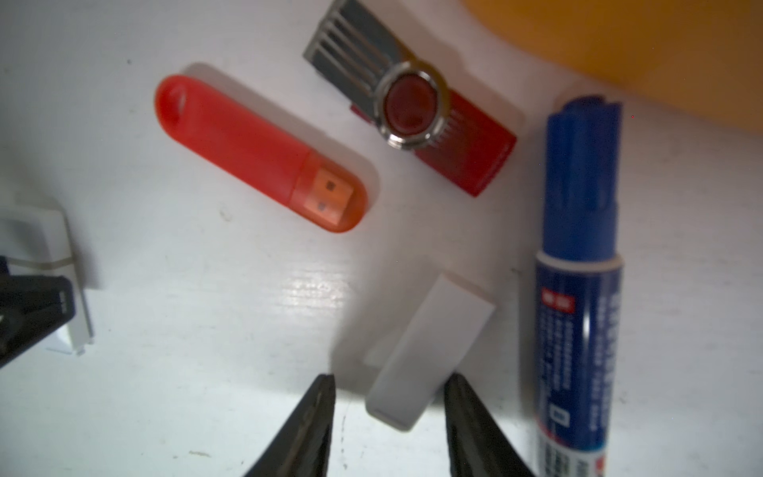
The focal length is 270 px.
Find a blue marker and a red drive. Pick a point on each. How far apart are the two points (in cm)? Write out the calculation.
Blue marker: pixel (578, 270), depth ≈ 6.7 cm
Red drive: pixel (398, 93), depth ≈ 6.5 cm
Difference across the image ≈ 6.0 cm
Depth difference = 6.7 - 6.5 = 0.2 cm
Distance = √(difference across the image² + depth difference²) = √(6.0² + 0.2²) = 6.0 cm
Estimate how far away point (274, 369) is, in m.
0.105
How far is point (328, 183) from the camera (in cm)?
7.2
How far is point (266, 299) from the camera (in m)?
0.096
